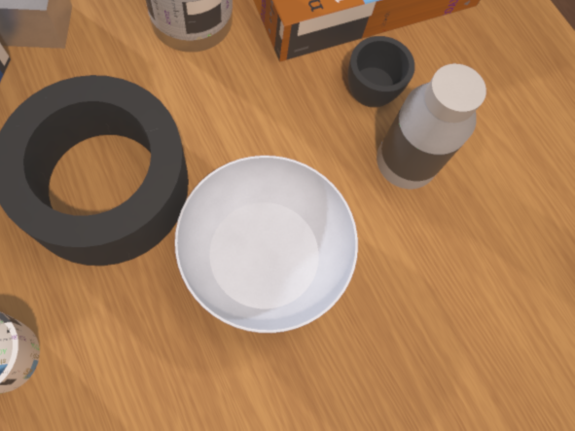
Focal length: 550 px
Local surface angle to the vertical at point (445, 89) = 90°
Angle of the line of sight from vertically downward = 19°
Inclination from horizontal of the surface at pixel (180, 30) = 90°
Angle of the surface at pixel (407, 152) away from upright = 0°
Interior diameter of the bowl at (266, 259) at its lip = 10.6cm
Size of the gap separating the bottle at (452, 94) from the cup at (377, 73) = 1.8cm
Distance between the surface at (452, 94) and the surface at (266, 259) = 15.2cm
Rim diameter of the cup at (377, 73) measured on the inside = 3.7cm
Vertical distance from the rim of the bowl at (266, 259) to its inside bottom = 3.6cm
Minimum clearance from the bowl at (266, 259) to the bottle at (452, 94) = 4.9cm
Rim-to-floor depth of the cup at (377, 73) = 2.8cm
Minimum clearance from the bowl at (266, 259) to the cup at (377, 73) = 7.7cm
